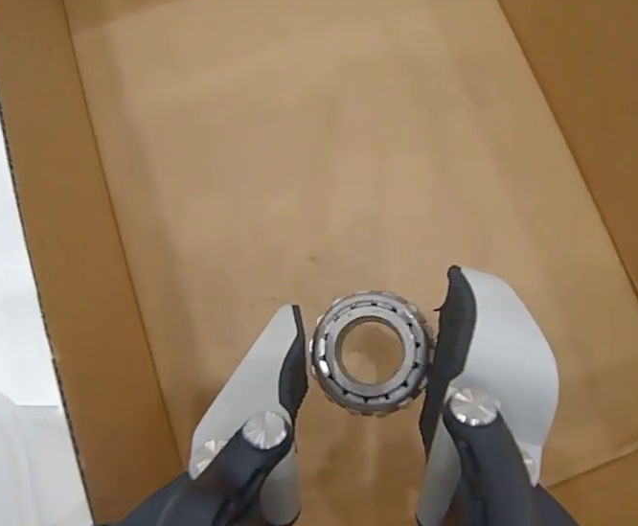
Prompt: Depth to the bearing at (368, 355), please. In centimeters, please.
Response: Around 17.5cm.

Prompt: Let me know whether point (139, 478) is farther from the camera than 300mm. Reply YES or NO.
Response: NO.

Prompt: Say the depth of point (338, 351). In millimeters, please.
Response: Its depth is about 120mm.

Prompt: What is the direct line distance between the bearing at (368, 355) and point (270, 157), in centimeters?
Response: 9.5cm

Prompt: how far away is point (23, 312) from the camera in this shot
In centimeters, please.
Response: Looks like 20.2cm.

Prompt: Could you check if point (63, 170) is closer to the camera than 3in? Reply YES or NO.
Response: NO.

